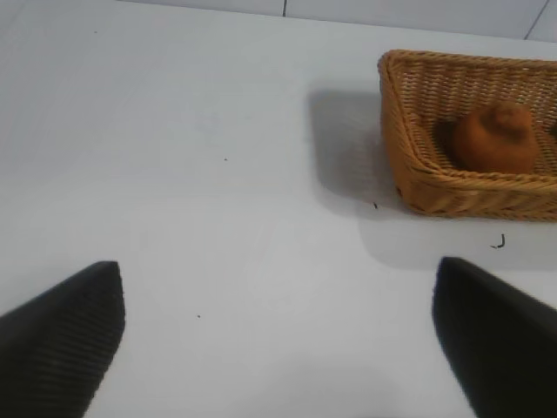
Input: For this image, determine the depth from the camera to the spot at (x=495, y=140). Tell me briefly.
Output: Approximately 0.479 m.
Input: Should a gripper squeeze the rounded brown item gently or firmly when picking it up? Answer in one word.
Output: Gently
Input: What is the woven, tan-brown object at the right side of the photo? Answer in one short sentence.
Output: It is a wicker basket.
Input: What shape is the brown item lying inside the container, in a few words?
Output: Rounded and lumpy
